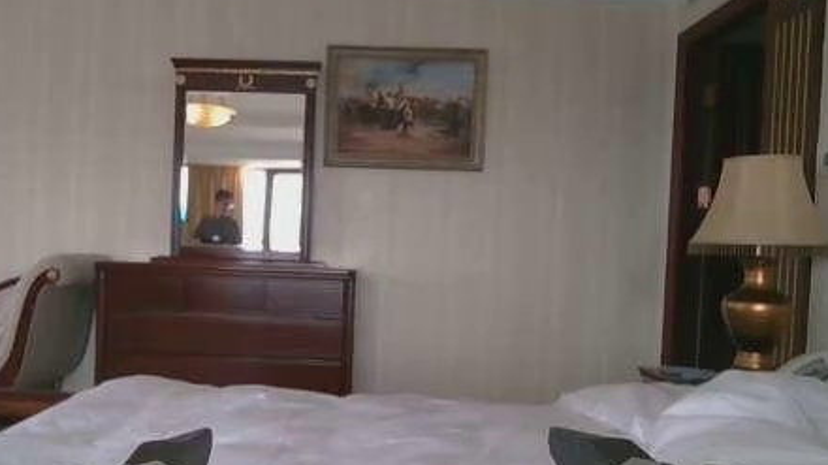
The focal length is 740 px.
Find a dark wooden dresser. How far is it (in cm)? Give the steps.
Pixel: (198, 320)
Endpoints: (97, 318), (353, 330)
Span in pixels = √((353 − 97)² + (330 − 318)²) = 256 px
Physical span ≈ 112.9 cm
Depth = focal length × physical span ÷ span in pixels = 740 × 112.9 ÷ 256 = 326.4 cm
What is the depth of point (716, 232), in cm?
242.2
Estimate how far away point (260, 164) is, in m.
3.688
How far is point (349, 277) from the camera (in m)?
3.267
